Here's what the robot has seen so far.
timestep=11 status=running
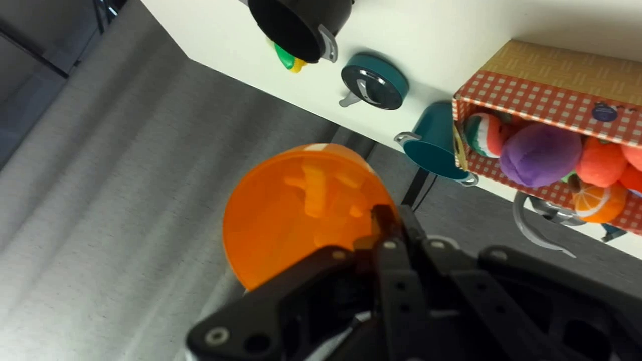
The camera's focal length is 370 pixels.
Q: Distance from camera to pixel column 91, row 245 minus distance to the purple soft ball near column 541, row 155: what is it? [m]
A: 1.05 m.
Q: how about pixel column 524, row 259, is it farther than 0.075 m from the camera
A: Yes.
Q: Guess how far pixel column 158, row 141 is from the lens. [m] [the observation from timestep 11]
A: 1.48 m.
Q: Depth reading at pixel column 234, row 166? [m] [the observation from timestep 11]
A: 1.38 m.
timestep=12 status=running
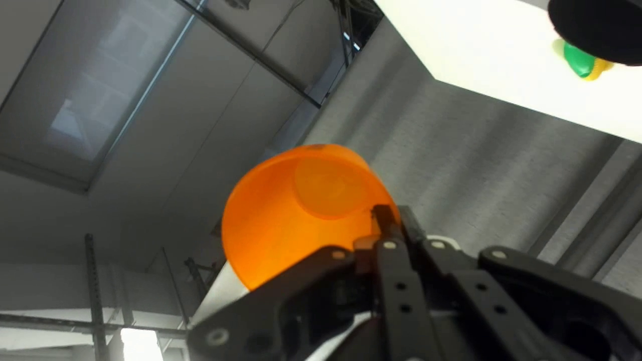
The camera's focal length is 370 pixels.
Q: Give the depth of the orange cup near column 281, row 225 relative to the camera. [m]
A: 0.20 m.
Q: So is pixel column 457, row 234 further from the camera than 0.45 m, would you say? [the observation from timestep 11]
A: Yes.
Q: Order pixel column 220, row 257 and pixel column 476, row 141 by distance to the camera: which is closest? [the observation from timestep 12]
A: Pixel column 476, row 141.
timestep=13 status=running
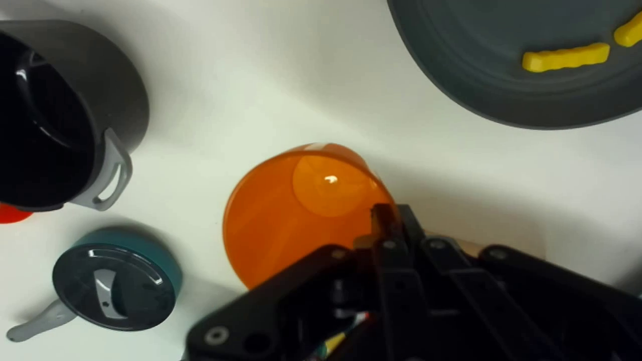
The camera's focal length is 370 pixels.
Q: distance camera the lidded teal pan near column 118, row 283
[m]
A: 0.34 m.
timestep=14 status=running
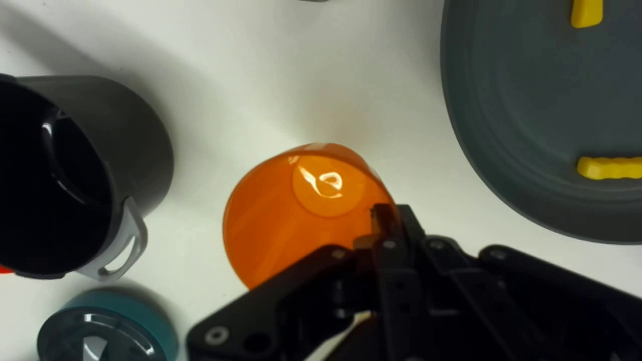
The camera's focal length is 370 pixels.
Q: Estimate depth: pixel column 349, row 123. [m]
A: 0.26 m.
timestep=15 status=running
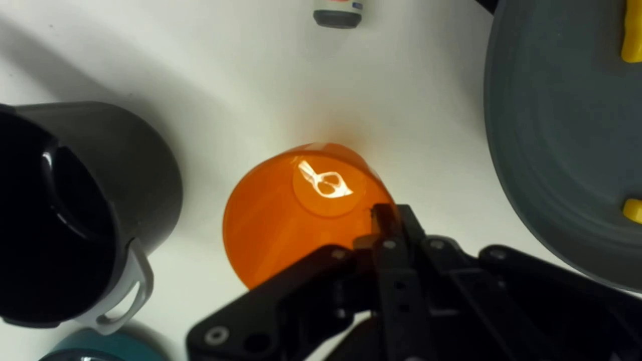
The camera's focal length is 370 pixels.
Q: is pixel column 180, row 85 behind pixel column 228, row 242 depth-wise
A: Yes.
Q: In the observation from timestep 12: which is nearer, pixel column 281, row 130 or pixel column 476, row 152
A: Pixel column 476, row 152.
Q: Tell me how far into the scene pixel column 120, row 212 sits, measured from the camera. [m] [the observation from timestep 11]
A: 1.42 m.
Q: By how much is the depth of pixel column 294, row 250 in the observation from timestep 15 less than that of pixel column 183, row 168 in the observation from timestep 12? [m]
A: 2.68 m.
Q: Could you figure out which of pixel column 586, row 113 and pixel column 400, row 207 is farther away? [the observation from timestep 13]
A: Pixel column 586, row 113.
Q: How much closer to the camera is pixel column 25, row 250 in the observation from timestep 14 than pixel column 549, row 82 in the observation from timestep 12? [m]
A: 0.47 m.
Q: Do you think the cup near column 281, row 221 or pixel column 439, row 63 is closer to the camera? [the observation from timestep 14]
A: The cup near column 281, row 221.
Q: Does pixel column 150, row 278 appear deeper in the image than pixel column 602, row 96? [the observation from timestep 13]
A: Yes.
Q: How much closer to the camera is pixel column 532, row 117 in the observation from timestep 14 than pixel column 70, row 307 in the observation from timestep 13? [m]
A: 0.12 m.
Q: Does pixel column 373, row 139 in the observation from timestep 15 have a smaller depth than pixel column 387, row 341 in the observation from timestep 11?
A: No.
